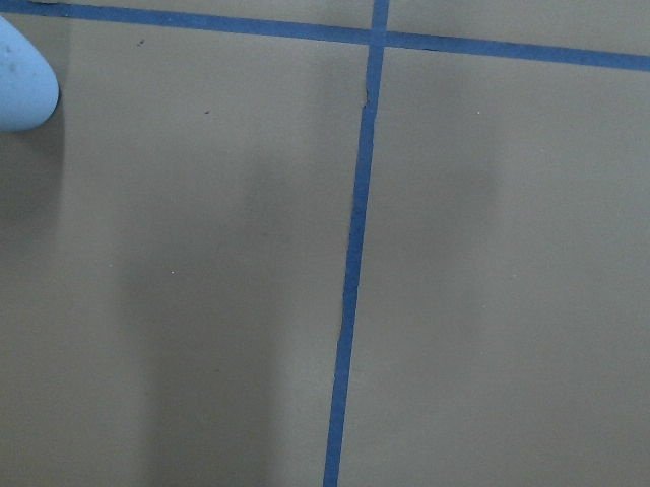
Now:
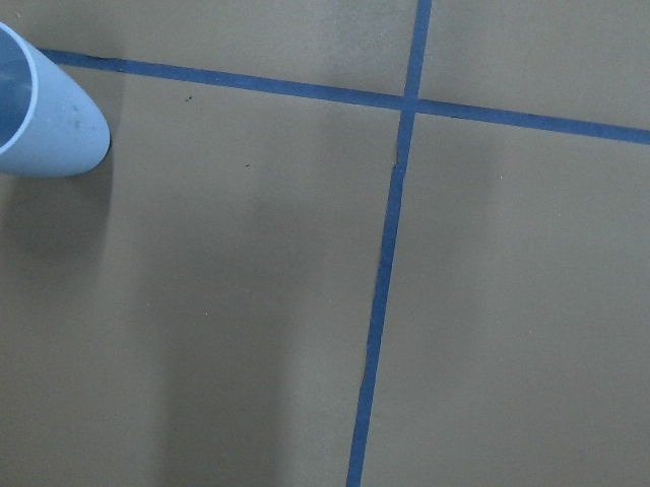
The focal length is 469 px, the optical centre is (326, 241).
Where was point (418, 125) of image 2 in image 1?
[389, 60]
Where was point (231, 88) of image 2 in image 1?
[184, 29]
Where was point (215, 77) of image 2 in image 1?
[167, 18]
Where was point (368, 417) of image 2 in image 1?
[347, 373]
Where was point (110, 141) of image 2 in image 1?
[59, 92]
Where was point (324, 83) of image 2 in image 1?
[285, 19]
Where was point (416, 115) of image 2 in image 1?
[386, 49]
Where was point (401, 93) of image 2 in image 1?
[368, 26]
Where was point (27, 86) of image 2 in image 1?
out of view
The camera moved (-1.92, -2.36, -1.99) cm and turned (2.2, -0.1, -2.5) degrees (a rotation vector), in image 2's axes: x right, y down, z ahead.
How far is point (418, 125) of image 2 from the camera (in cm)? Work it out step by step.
Same point in image 1: (389, 60)
Lens distortion: small
Without the rotation = (389, 60) rotated by (-2.2, 0.1, 2.5) degrees = (396, 83)
Disparity in y = 83 - 125 = -42 px
Pixels from centre = 83 - 241 = -158 px
Depth = (focal length * move down - pixels from centre * move ahead) / disparity = (469 * (-2.36) - (-158) * (-1.99)) / (-42) = (-1106.84 - 314.42) / (-42) = -1421.26 / (-42) = 33.8 cm
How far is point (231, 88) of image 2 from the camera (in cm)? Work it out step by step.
Same point in image 1: (184, 29)
Lens distortion: small
Without the rotation = (184, 29) rotated by (-2.2, 0.1, 2.5) degrees = (196, 45)
Disparity in y = 45 - 88 = -43 px
Pixels from centre = 45 - 241 = -196 px
Depth = (focal length * move down - pixels from centre * move ahead) / disparity = (469 * (-2.36) - (-196) * (-1.99)) / (-43) = (-1106.84 - 390.04) / (-43) = -1496.88 / (-43) = 34.8 cm
